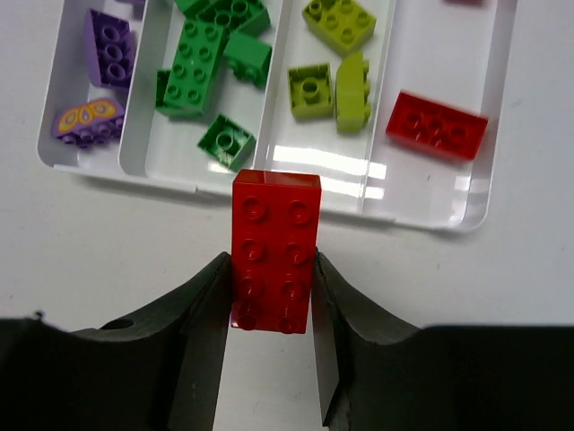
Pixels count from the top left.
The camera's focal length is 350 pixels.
Q: Estimate, in the real 3D scene, the distance from the point at (552, 30) to the point at (271, 105).
A) 0.217 metres
B) 0.958 metres
C) 0.456 metres
D) 0.104 metres
A: A)
Q: How far back from the lens is the point at (339, 132)?
A) 0.398 metres
B) 0.276 metres
A: B)
Q: Is it the point at (169, 312) or the point at (552, 30) that's closer to the camera?
A) the point at (552, 30)
B) the point at (169, 312)
A: B)
Q: The point at (170, 199) and the point at (378, 265): distance?
A) 0.081 metres
B) 0.017 metres
C) 0.037 metres
D) 0.179 metres
A: D)
Q: Where along the depth axis is the point at (378, 265), counting from the camera?
A) 0.552 metres
B) 0.271 metres
A: B)
